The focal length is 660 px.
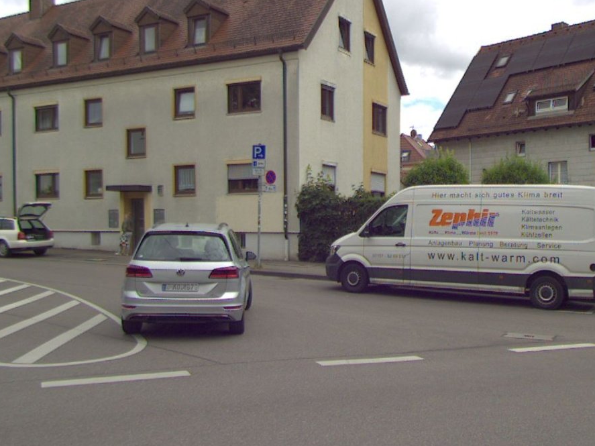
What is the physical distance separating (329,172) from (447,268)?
10751mm

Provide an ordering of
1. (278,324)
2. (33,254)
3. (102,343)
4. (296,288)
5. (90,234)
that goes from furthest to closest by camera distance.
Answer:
(90,234)
(33,254)
(296,288)
(278,324)
(102,343)

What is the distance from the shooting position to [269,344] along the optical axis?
8711 millimetres

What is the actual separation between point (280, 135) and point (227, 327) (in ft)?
46.3

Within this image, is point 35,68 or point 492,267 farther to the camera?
point 35,68

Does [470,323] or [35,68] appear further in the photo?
[35,68]

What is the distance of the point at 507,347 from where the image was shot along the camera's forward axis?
8545 mm

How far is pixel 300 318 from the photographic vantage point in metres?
10.8

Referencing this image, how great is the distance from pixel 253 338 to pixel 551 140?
82.2ft

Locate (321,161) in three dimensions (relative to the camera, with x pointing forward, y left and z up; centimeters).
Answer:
(2401, -92, 214)

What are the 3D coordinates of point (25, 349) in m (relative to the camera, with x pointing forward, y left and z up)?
(8.23, 3.24, -1.46)

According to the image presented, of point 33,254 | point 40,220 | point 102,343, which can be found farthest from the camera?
point 40,220

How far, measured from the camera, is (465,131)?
33.8 metres

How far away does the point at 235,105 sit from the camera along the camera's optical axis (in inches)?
937

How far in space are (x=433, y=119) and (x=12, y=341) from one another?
3024 centimetres

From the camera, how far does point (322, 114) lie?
24086mm

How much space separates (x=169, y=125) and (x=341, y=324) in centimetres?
1681

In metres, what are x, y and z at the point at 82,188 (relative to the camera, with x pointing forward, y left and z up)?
(27.91, 8.73, 1.36)

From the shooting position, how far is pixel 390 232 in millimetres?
15051

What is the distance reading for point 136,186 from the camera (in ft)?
86.5

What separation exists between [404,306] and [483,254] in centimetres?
250

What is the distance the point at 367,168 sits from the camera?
2733 centimetres

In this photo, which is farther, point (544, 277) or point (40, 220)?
point (40, 220)
